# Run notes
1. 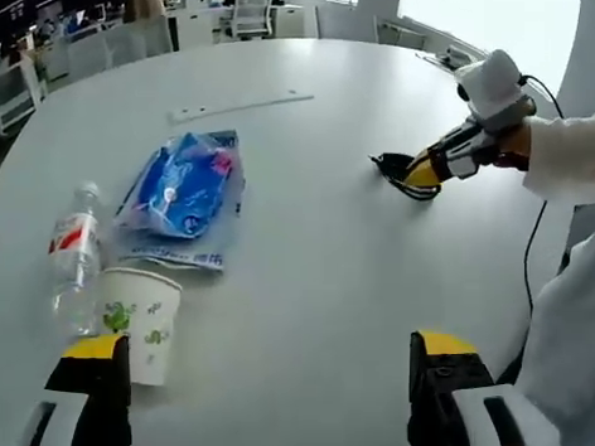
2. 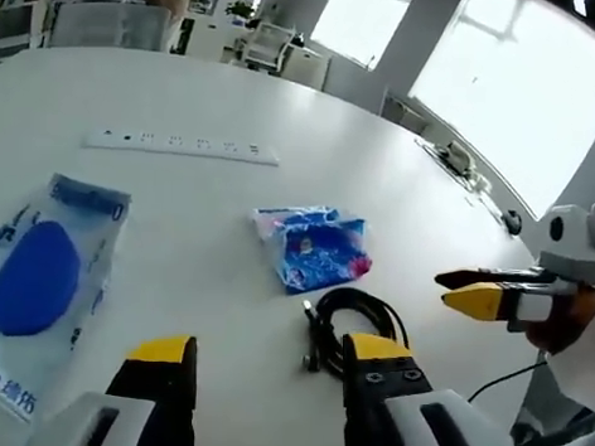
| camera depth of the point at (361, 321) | 26.3 centimeters |
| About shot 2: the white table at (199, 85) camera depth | 52.8 centimeters |
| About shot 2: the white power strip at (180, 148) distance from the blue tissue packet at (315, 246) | 22.4 centimeters |
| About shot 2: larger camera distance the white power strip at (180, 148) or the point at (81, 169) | the white power strip at (180, 148) |
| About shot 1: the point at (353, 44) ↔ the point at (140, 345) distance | 126.0 centimeters |
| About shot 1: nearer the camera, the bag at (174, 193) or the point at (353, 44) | the bag at (174, 193) |
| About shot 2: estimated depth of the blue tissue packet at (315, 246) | 29.6 centimeters |
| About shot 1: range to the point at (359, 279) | 25.3 centimeters |
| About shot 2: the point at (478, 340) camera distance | 33.4 centimeters |
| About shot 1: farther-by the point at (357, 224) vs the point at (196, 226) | 4.7 centimeters |
